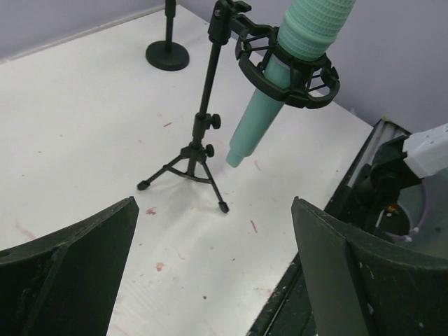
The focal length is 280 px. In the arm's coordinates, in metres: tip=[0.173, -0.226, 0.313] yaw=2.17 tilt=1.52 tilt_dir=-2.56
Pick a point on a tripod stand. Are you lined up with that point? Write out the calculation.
Tripod stand: pixel (197, 152)
Spot straight below the gripper: (176, 309)
Offset right in the image ≈ 0.004 m
Offset up in the image ≈ 0.206 m
Image right, in the arm's axes = (cos(yaw), sin(yaw)) = (cos(2.17), sin(2.17)) = (-0.564, 0.826)
Image up, in the arm's axes = (-sin(yaw), cos(yaw)) = (-0.826, -0.564)
Move = offset right · image right + offset up · image up = 0.004 · (-0.564, 0.826) + 0.206 · (-0.826, -0.564) = (-0.172, -0.113) m
Goal = tip + move = (0.173, -0.226) + (-0.172, -0.113) = (0.001, -0.339) m
Distance to move = √((-0.172)² + (-0.113)²) = 0.206 m
Lined up (within 0.02 m)? 0.206 ≥ 0.02, so no
